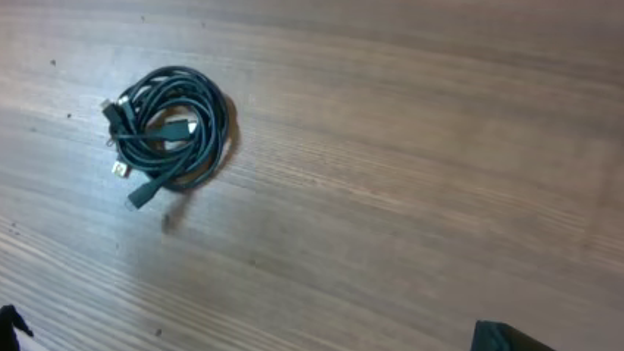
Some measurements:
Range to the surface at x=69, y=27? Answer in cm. Somewhere near 53.5 centimeters.
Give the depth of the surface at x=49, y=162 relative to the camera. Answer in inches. It's roughly 19.1 inches from the lens.
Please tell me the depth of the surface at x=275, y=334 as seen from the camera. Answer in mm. Around 397 millimeters.
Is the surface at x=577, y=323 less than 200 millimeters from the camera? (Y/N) N
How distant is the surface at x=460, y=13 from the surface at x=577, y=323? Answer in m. Estimated: 0.273 meters.
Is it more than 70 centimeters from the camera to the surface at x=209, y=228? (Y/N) N
